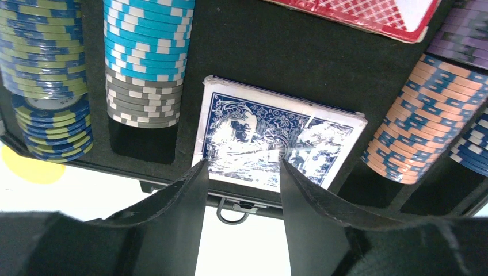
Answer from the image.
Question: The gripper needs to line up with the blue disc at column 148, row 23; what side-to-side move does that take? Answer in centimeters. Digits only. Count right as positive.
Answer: -3.9

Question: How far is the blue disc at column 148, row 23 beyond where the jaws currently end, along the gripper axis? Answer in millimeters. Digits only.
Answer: 21

